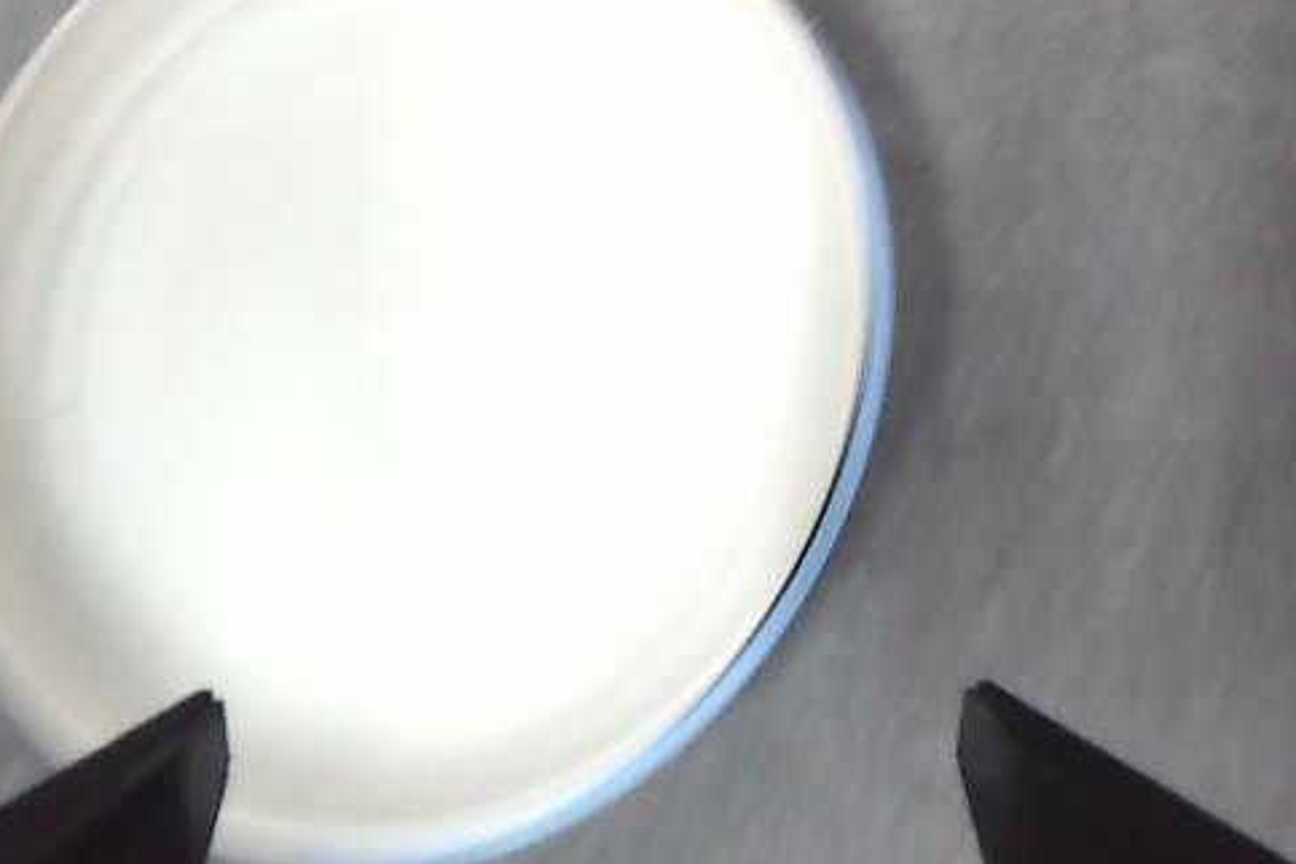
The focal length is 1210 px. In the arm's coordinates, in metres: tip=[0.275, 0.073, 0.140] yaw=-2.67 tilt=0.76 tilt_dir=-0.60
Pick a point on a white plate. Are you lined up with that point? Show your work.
White plate: pixel (401, 331)
Where the gripper would land, going straight down: (847, 755)
Error right in the picture ≈ -0.093 m
Error up in the picture ≈ 0.091 m
Picture right, in the arm's axes = (cos(yaw), sin(yaw)) = (cos(-2.67), sin(-2.67)) = (-0.891, -0.454)
Picture up, in the arm's axes = (-sin(yaw), cos(yaw)) = (0.454, -0.891)
Move = error right * picture right + error up * picture up = -0.093 * (-0.891, -0.454) + 0.091 * (0.454, -0.891) = (0.124, -0.039) m
Target = tip + move = (0.275, 0.073) + (0.124, -0.039) = (0.399, 0.034) m
Distance to move = sqrt(0.124^2 + (-0.039)^2) = 0.130 m
Lined up (within 0.02 m)? 0.130 >= 0.02, so no
